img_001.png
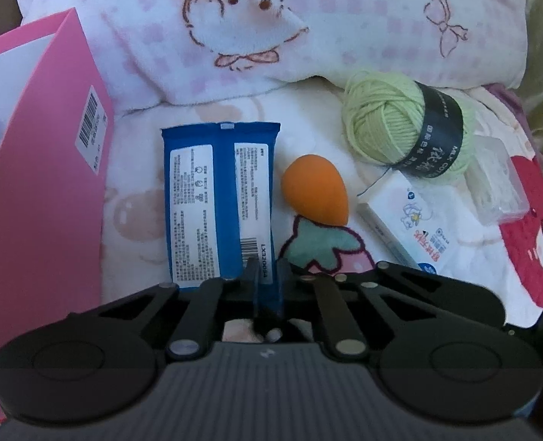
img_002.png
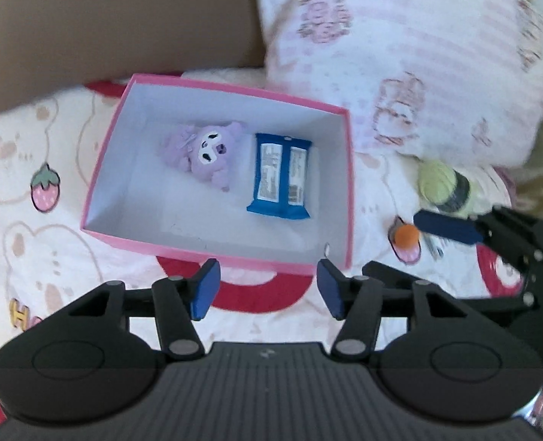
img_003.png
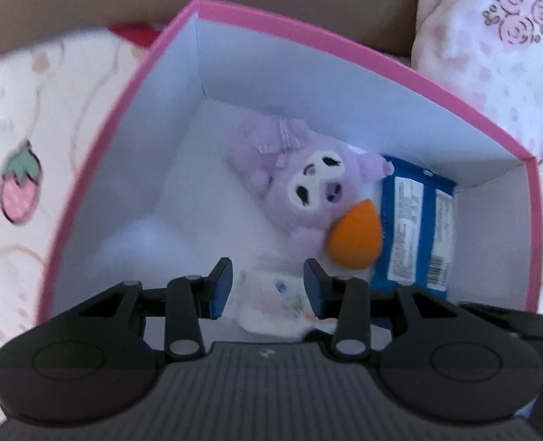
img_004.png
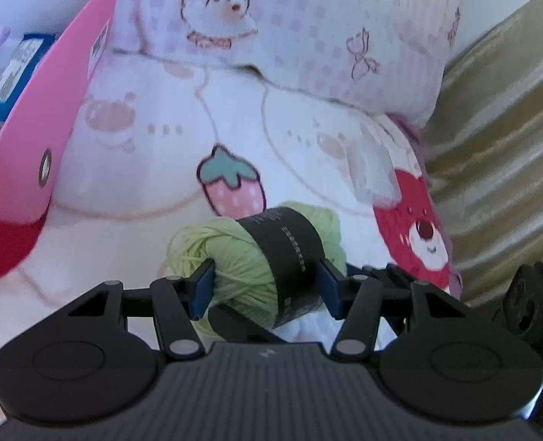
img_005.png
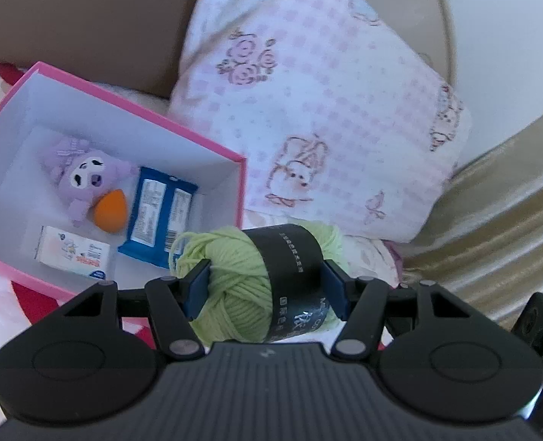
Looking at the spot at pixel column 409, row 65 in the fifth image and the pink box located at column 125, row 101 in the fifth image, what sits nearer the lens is the pink box located at column 125, row 101 in the fifth image.
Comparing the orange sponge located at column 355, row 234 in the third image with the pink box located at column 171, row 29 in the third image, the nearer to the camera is the pink box.
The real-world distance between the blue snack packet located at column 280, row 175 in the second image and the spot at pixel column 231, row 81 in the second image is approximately 18 centimetres.
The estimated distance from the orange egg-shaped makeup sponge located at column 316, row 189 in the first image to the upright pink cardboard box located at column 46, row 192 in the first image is 15 centimetres.
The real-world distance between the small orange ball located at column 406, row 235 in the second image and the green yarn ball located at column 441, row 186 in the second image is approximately 10 centimetres.
